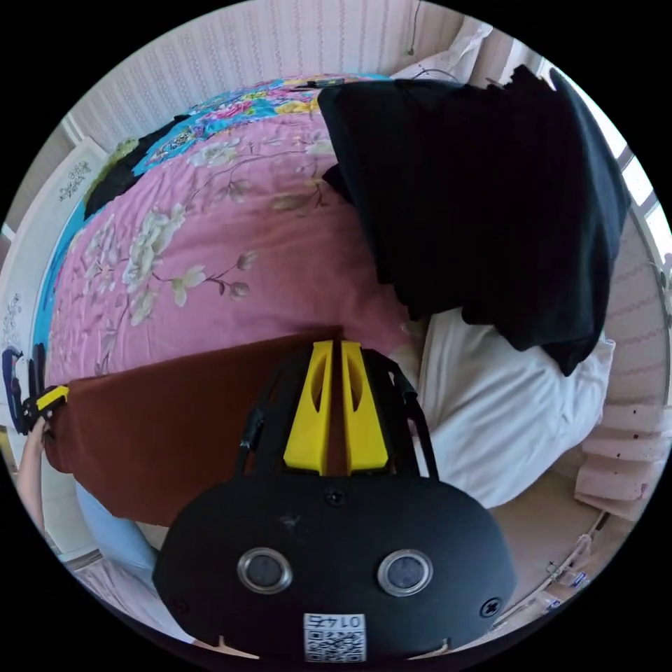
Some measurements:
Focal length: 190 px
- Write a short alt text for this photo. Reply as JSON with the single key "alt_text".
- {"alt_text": "Fisheye view of a gripper with yellow fingers holding fabric over a bed with floral bedding"}
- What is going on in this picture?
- A gripper with yellow fingers is holding a piece of brown cloth beside a bed, with a second gripper holding the cloth at the left.
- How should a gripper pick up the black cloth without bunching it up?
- Pinch it gently by an edge or corner.
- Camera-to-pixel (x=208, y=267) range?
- 24.4 centimetres
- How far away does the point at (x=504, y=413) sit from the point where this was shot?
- 16.0 centimetres
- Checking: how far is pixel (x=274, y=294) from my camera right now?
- 23.9 centimetres
